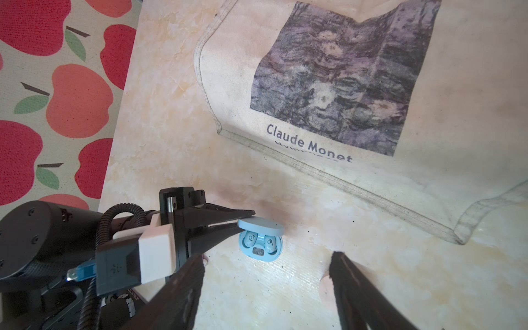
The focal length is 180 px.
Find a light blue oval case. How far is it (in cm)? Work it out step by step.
Pixel: (261, 237)
Edge pixels: (239, 236), (282, 241)
Size in the image = √((282 - 239)² + (241 - 236)²) = 43 px
Physical size ≈ 5.2 cm
Distance from the camera = focal length × physical size / size in the image = 180 × 5.2 / 43 = 21.8 cm
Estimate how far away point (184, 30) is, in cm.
44.7
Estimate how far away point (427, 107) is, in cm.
15.7
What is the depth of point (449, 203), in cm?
19.4
